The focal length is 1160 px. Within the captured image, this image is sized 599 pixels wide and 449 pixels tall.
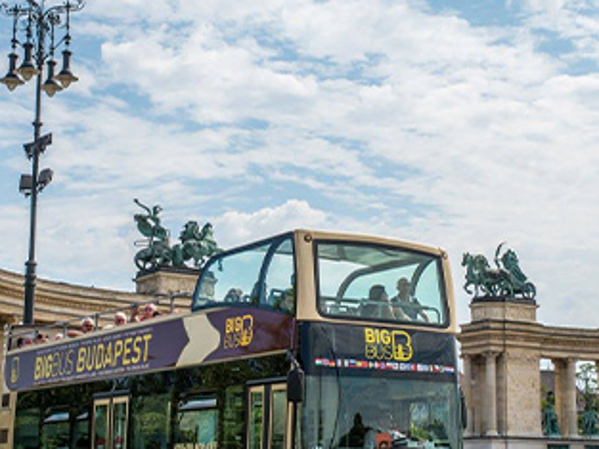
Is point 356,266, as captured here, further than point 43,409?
No

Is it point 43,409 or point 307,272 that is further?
point 43,409

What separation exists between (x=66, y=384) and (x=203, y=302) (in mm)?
5206

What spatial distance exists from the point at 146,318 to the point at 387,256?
16.5 ft

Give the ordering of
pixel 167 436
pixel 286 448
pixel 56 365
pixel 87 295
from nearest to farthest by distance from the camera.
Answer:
pixel 286 448 < pixel 167 436 < pixel 56 365 < pixel 87 295

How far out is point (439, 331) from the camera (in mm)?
16219

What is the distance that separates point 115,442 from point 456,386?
6262 mm

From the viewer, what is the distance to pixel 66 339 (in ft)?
72.1

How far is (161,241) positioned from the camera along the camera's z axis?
60.0m

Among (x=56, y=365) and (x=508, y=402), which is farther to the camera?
(x=508, y=402)

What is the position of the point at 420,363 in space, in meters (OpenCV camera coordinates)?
(1.65, 1.91, 15.81)

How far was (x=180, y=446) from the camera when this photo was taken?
17.3 meters

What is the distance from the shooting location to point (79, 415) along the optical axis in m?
20.7

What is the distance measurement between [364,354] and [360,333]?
0.29 meters

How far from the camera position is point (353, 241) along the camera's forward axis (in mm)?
16423

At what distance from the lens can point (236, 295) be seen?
16.9 m

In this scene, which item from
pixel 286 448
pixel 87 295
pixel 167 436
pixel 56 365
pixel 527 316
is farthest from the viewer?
pixel 527 316

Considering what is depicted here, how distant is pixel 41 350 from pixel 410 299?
9508mm

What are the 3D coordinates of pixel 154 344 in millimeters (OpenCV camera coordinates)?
(-2283, 1900, 18454)

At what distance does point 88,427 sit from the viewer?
20.3 m

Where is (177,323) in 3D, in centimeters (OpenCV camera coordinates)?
(-188, 153, 1799)

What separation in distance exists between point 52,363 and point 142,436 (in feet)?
14.8

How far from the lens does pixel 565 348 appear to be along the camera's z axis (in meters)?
67.2
